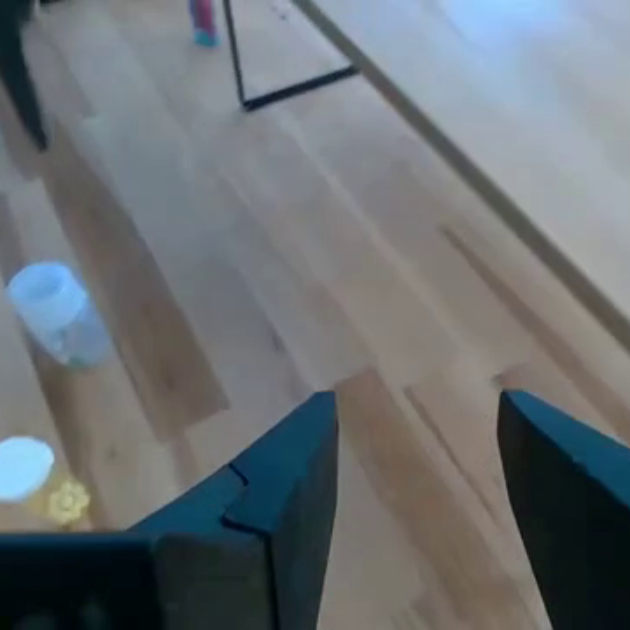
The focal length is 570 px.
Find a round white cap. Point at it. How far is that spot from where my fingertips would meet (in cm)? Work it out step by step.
Where the fingertips would meet: pixel (429, 412), depth ≈ 10.9 cm
Round white cap: pixel (14, 469), depth ≈ 23.2 cm
Ahead = object depth - fingertip depth = 23.2 - 10.9 = 12.3 cm
Right of the fingertips ≈ -15.9 cm
Down from the fingertips ≈ 4.5 cm
Distance = √(ahead² + right² + down²) = √(12.3² + (-15.9)² + 4.5²) = 20.6 cm
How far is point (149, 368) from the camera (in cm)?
32.6
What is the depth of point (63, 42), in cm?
48.3
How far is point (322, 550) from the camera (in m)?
0.088
